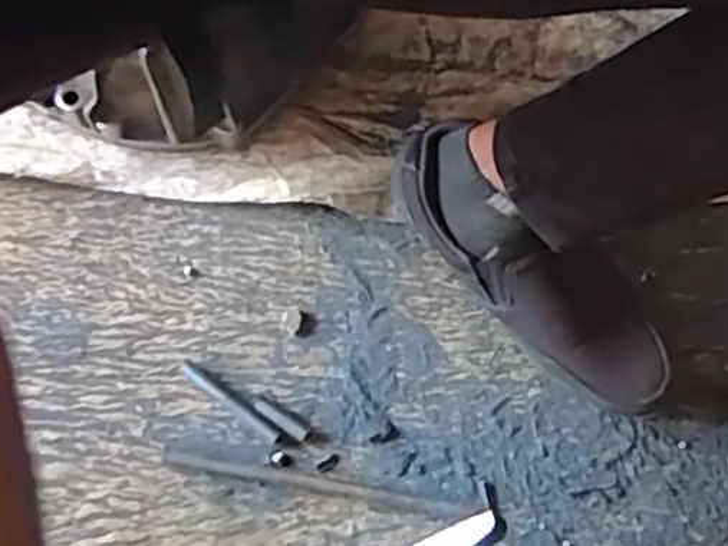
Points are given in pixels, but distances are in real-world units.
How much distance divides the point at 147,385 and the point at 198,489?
87mm

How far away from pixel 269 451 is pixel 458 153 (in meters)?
0.25

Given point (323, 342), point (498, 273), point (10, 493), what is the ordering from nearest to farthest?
1. point (10, 493)
2. point (498, 273)
3. point (323, 342)

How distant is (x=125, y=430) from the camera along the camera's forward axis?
0.65 metres

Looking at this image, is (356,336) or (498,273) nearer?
(498,273)

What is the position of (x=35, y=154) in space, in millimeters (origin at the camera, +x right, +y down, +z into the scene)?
(-263, -95, 725)

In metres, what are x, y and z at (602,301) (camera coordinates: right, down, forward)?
(0.171, 0.020, 0.636)

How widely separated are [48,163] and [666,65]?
0.48 meters

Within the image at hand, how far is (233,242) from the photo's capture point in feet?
2.32

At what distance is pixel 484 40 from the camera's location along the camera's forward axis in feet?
2.52

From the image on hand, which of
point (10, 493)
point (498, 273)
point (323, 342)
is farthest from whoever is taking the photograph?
point (323, 342)

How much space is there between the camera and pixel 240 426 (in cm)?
64.7

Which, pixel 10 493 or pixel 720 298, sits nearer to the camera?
pixel 10 493

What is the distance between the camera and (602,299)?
63.8cm

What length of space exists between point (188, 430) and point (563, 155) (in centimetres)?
32.8

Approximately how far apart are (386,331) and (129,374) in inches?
7.61

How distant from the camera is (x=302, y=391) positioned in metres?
0.66

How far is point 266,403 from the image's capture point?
0.65 meters

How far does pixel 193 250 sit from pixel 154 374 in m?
0.10

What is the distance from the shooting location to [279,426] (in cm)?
64.6

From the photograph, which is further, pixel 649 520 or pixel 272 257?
pixel 272 257

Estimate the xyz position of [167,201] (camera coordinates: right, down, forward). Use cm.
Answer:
(-15.7, -5.7, 71.8)

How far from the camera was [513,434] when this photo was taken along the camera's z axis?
651mm
